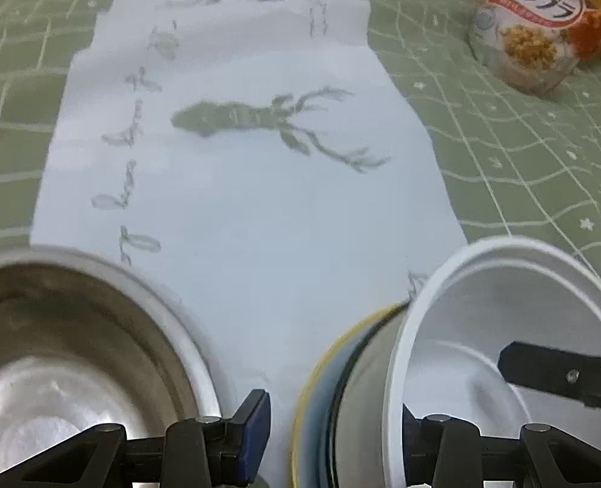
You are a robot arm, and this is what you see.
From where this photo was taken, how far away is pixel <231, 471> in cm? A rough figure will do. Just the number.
9
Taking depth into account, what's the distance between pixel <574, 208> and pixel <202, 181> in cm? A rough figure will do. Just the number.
30
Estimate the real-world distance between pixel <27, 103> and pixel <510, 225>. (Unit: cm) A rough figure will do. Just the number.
39
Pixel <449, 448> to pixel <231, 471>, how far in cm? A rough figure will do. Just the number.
5
